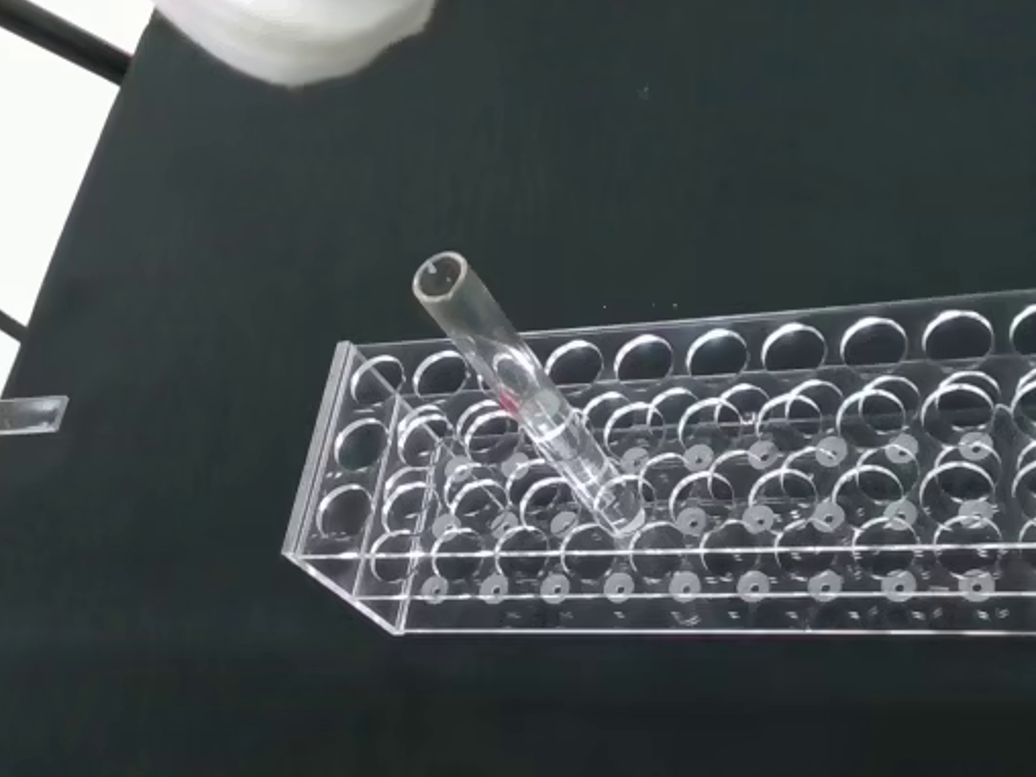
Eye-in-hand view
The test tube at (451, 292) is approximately 16 millimetres in width.
